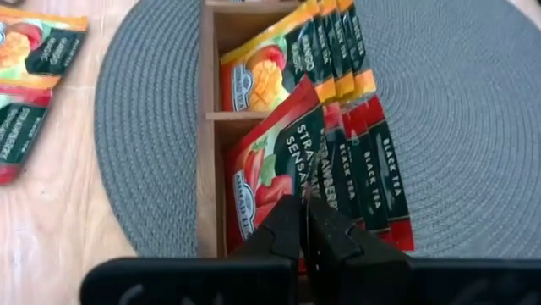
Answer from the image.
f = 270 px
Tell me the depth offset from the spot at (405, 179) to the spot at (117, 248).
-3.1 centimetres.

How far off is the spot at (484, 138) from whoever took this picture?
20.2 centimetres.

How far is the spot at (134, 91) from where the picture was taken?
19.2 centimetres.

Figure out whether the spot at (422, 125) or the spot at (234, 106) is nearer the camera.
The spot at (234, 106).

